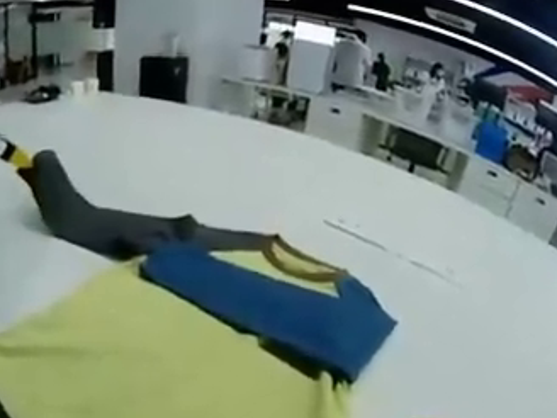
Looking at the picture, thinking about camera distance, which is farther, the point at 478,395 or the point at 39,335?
the point at 478,395

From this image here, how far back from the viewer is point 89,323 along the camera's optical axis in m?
0.33

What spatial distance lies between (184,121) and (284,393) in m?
1.05

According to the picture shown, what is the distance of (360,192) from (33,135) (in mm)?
953

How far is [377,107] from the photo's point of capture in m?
2.68

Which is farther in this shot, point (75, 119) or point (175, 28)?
point (175, 28)

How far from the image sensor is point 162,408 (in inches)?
10.55

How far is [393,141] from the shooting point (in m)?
3.26

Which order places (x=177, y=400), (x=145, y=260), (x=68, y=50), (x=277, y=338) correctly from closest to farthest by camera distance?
(x=177, y=400) → (x=277, y=338) → (x=145, y=260) → (x=68, y=50)

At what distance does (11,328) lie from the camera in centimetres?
29.4

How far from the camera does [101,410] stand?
0.25 meters

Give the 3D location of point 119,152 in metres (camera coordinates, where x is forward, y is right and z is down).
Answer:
(0.834, -0.388, -0.154)

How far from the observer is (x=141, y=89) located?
275.1cm

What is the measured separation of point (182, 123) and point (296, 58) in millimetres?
1657

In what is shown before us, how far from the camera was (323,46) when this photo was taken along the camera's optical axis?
246.1 cm

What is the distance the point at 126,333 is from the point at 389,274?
0.41 metres

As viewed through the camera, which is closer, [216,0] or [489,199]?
[489,199]

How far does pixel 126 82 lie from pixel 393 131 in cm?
253.0

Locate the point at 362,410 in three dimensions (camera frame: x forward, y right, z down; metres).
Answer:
(0.316, 0.094, 0.195)

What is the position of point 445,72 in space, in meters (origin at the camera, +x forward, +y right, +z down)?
(5.931, 3.231, -2.636)

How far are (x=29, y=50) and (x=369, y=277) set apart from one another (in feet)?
22.31

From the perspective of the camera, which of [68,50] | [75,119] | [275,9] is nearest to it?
[75,119]

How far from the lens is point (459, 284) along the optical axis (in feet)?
1.93
